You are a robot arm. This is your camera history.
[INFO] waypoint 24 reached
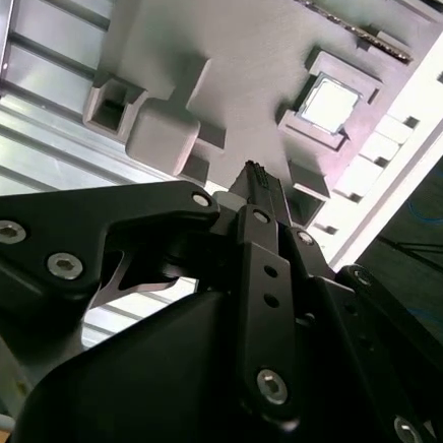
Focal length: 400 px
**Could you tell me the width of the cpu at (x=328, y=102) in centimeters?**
3 centimetres

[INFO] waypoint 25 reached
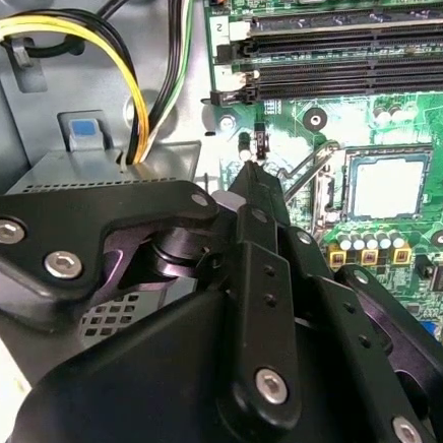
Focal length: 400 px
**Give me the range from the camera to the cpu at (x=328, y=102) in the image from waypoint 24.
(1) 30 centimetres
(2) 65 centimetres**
1

